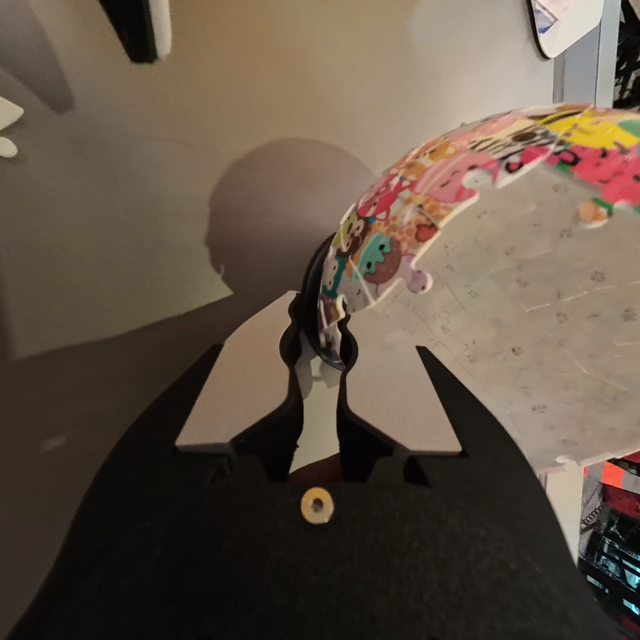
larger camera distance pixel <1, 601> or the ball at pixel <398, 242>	pixel <1, 601>
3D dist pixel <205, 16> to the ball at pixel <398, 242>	13 cm
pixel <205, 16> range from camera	11 cm
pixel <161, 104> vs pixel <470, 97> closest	pixel <161, 104>
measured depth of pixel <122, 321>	11 cm
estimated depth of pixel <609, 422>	8 cm
